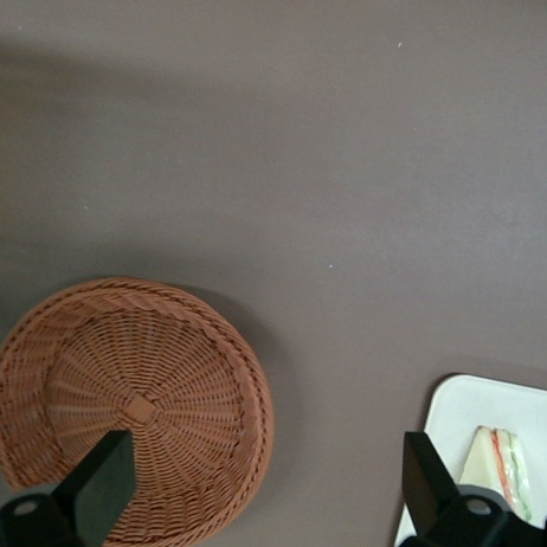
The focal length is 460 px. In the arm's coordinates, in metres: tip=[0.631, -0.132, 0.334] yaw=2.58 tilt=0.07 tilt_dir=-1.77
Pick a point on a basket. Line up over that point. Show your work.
Basket: pixel (132, 406)
Where the gripper would land: (300, 305)
Error right in the picture: about -0.184 m
Error up in the picture: about -0.109 m
Picture right, in the arm's axes = (cos(yaw), sin(yaw)) = (cos(2.58), sin(2.58)) = (-0.846, 0.533)
Picture up, in the arm's axes = (-sin(yaw), cos(yaw)) = (-0.533, -0.846)
Move = error right * picture right + error up * picture up = -0.184 * (-0.846, 0.533) + (-0.109) * (-0.533, -0.846) = (0.214, -0.006) m
Goal = tip + move = (0.631, -0.132) + (0.214, -0.006) = (0.845, -0.138) m
Distance to move = sqrt(0.214^2 + (-0.006)^2) = 0.214 m
Lined up before moving (within 0.02 m)? 0.214 >= 0.02, so no
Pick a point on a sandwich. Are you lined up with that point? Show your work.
Sandwich: pixel (499, 474)
Where the gripper would land: (300, 305)
Error right in the picture: about 0.221 m
Error up in the picture: about -0.193 m
Picture right, in the arm's axes = (cos(yaw), sin(yaw)) = (cos(2.58), sin(2.58)) = (-0.846, 0.533)
Picture up, in the arm's axes = (-sin(yaw), cos(yaw)) = (-0.533, -0.846)
Move = error right * picture right + error up * picture up = 0.221 * (-0.846, 0.533) + (-0.193) * (-0.533, -0.846) = (-0.084, 0.281) m
Goal = tip + move = (0.631, -0.132) + (-0.084, 0.281) = (0.547, 0.149) m
Distance to move = sqrt((-0.084)^2 + 0.281^2) = 0.293 m
Lined up (within 0.02 m)? 0.293 >= 0.02, so no
